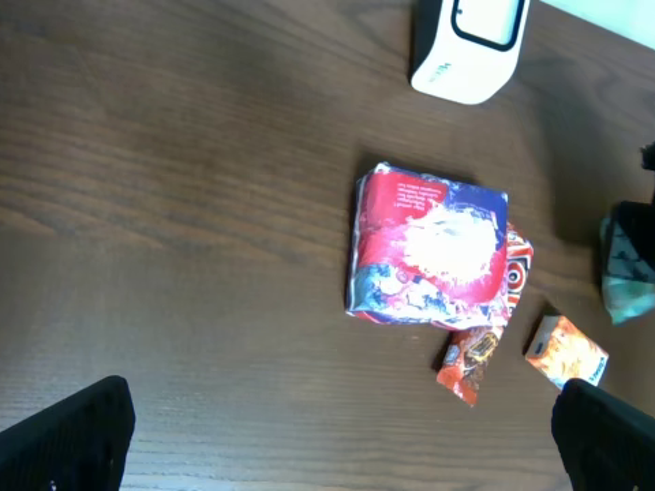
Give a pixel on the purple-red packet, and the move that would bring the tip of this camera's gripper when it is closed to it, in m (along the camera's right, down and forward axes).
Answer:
(430,246), offset (0.078, -0.033, 0.248)

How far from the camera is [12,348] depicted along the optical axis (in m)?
0.294

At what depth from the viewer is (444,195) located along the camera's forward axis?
1.168 ft

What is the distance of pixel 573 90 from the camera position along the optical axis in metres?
0.515

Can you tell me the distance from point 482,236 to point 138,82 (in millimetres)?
298

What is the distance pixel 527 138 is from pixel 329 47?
237mm

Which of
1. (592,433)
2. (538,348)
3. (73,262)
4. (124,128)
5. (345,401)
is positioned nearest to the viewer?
(592,433)

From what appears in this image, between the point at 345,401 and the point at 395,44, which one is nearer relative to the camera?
the point at 345,401

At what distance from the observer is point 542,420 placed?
43.1cm

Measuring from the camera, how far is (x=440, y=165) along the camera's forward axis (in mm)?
433

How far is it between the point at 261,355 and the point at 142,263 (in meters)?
0.113

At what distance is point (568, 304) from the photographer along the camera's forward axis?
46.3 cm

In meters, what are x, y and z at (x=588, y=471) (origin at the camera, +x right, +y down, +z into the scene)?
(0.050, 0.043, 0.082)

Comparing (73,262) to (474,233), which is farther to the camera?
(474,233)

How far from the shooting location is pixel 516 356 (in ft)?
1.414

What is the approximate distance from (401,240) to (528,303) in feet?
0.633

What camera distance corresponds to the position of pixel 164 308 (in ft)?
1.080

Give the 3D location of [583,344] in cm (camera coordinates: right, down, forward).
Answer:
(25.0, 9.6, 42.2)
